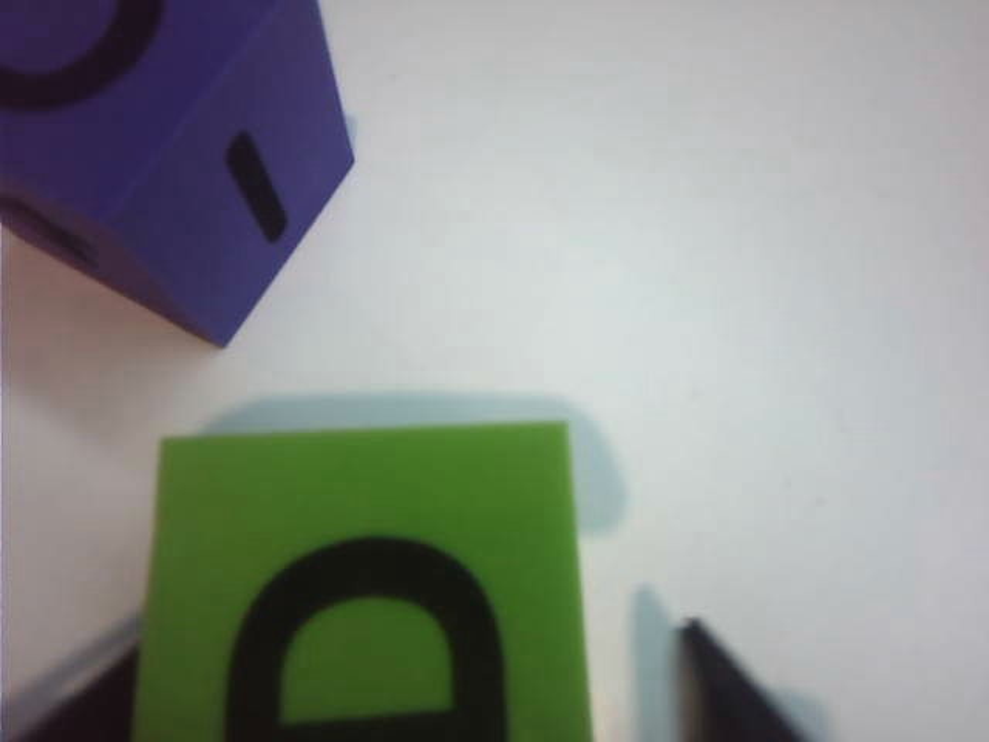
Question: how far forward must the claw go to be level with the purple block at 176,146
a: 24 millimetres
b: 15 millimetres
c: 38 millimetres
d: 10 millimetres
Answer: c: 38 millimetres

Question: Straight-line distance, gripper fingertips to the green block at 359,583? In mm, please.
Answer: 19 millimetres

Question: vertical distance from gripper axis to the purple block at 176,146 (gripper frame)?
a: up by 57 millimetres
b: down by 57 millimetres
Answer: a: up by 57 millimetres

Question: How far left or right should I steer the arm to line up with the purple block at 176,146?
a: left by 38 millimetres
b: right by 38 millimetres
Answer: a: left by 38 millimetres

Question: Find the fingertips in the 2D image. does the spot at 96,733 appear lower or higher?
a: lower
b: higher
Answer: a: lower

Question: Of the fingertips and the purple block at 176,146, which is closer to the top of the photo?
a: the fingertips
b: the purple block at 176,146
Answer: b: the purple block at 176,146

